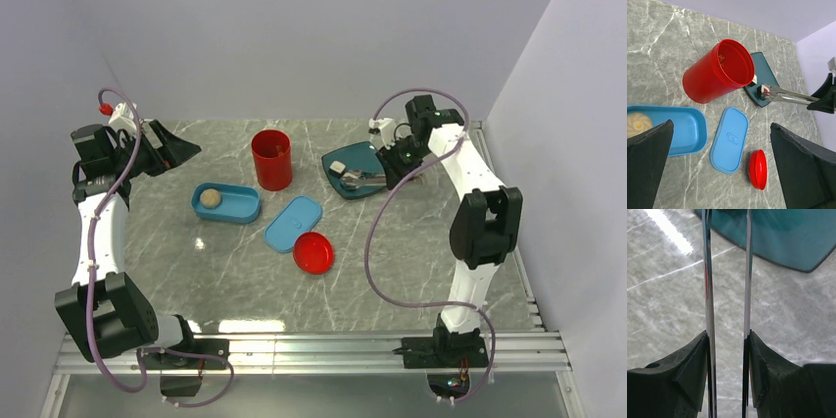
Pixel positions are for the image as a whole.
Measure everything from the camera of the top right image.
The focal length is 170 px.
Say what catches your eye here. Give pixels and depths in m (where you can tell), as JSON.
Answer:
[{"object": "red round lid", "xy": [758, 169]}, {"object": "light-blue lunch box", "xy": [683, 130], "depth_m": 0.399}, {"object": "tall red cup", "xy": [715, 72], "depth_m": 0.337}]

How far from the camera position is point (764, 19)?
2.262 ft

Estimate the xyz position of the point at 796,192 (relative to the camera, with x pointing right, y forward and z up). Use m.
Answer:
(0.036, 0.094, -0.049)

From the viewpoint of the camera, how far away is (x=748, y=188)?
49.4 cm

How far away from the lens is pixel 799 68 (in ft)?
3.002

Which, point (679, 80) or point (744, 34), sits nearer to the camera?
point (679, 80)

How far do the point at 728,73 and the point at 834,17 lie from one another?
695 millimetres

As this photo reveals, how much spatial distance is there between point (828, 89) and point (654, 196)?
55.8 cm

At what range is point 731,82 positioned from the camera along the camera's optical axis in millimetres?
341

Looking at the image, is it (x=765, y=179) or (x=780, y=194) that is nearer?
(x=765, y=179)

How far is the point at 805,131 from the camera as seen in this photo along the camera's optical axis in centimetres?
79.1

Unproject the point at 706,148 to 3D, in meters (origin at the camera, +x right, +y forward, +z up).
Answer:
(-0.064, 0.435, -0.113)

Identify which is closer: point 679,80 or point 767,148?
point 679,80

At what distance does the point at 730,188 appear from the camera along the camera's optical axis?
1.484 feet

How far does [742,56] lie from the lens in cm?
40.6

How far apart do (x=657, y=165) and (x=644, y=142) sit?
2.7 centimetres

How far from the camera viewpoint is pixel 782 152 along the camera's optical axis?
11.7 cm

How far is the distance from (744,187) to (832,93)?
0.362 m
